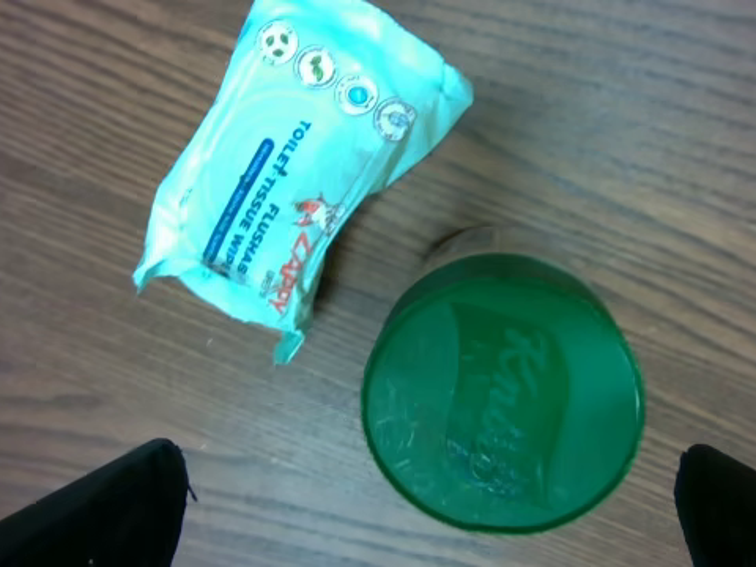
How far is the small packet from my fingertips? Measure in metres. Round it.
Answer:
0.12 m
